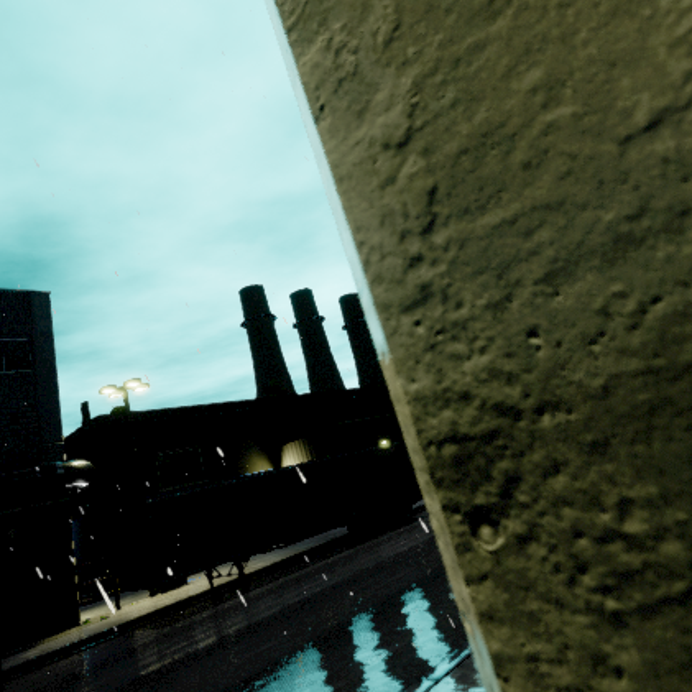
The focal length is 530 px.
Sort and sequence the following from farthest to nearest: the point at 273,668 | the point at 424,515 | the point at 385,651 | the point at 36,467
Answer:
the point at 424,515 → the point at 36,467 → the point at 273,668 → the point at 385,651

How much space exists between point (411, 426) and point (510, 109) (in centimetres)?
26

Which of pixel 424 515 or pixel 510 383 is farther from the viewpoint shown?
pixel 424 515

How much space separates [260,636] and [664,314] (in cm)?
1496

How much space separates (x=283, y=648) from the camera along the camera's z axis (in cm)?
1189

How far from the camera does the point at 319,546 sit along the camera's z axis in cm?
2673

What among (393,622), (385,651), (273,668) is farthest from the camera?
(393,622)

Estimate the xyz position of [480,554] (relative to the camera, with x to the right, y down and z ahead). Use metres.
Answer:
(0.09, 0.14, 0.40)

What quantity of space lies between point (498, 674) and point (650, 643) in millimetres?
108

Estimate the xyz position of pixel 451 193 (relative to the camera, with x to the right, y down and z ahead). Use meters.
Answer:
(0.08, -0.12, 0.41)

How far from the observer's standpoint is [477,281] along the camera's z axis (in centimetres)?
40

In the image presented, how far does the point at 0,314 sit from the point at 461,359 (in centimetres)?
2832

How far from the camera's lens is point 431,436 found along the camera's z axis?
0.43 m

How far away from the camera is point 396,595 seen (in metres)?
13.8

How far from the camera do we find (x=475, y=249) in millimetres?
396

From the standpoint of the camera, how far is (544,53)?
1.17ft

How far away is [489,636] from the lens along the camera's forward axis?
0.40 m

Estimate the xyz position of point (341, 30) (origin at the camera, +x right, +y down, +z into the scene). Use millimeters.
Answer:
(-5, -306, 477)

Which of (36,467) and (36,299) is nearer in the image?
(36,467)

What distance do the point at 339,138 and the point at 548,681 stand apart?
44 centimetres

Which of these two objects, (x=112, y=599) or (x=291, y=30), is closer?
(x=291, y=30)

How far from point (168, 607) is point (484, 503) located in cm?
2335

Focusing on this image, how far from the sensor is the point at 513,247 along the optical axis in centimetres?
38
